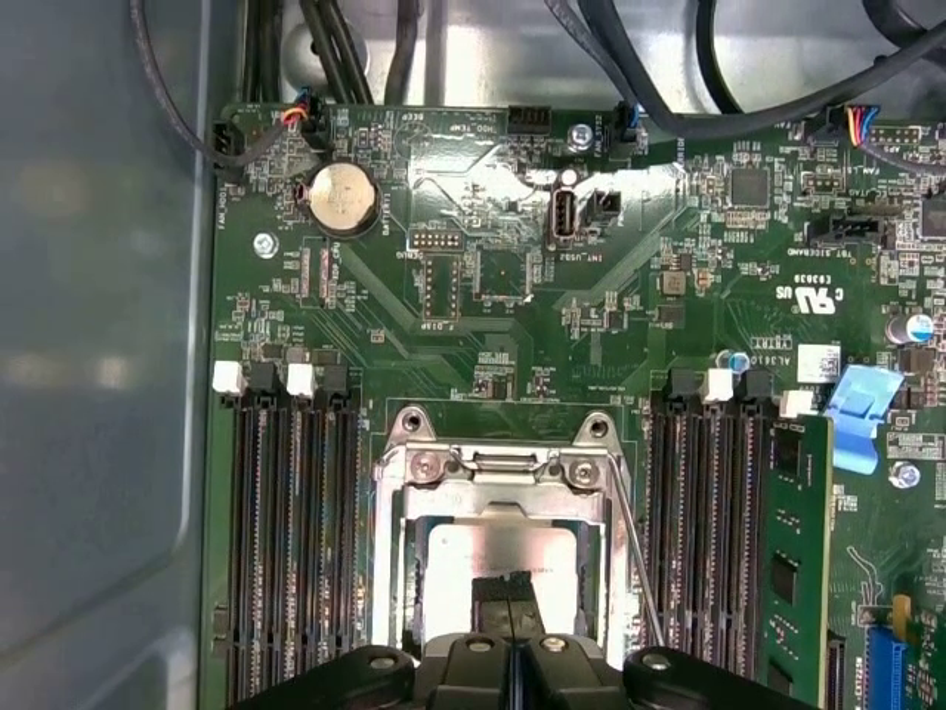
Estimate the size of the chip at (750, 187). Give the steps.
Physical size ≈ 1.2 cm
Edge pixels: (730, 187), (769, 187)
Size in pixels = 769 − 730 = 39 px
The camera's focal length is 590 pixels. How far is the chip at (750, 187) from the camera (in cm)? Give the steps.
Depth = focal length × physical size / size in pixels = 590 × 1.2 / 39 = 18.2 cm
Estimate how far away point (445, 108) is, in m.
0.18
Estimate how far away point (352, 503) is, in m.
0.17
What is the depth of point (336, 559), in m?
0.17
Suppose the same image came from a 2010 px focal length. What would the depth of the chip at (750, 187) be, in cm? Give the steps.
Depth = focal length × physical size / size in pixels = 2010 × 1.2 / 39 = 61.8 cm
